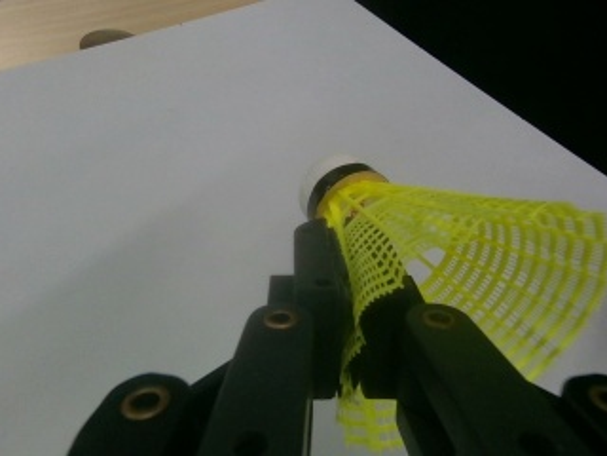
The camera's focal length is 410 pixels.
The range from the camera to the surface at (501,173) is 337 millimeters.
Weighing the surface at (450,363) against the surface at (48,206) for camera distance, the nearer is the surface at (450,363).
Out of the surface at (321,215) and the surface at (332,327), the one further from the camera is the surface at (321,215).
